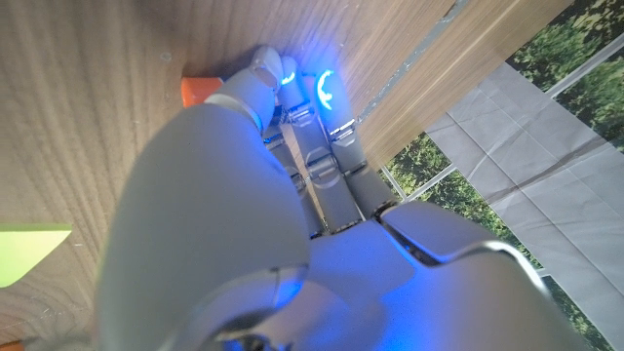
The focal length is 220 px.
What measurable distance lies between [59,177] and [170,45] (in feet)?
0.224

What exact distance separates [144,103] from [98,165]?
3.4 centimetres

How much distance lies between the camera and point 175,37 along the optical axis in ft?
0.224

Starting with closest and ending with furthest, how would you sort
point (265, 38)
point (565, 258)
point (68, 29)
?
point (68, 29)
point (265, 38)
point (565, 258)

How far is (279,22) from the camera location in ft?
0.262

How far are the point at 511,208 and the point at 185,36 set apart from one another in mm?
492

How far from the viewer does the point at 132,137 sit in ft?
0.286

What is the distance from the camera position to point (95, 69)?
6.6 centimetres

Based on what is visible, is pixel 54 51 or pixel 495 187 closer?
pixel 54 51

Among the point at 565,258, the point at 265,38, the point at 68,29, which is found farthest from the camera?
the point at 565,258

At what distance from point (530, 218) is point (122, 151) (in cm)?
51.3

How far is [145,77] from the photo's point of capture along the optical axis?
73mm

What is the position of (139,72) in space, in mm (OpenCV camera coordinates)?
(-55, -32, 71)

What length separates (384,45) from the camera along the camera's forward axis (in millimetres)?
115

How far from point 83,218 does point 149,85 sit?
8.0cm

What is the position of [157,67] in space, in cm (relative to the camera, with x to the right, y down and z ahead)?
(-5.0, -3.4, 7.3)

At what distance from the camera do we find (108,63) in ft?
0.216

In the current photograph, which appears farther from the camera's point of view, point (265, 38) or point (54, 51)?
point (265, 38)

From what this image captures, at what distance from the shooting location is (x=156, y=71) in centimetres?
7.3

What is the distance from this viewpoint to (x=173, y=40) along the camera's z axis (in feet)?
0.226

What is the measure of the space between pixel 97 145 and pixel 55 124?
1.3 cm

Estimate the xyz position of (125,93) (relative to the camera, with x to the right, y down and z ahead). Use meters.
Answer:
(-0.062, -0.027, 0.074)

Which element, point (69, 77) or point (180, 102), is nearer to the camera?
point (69, 77)
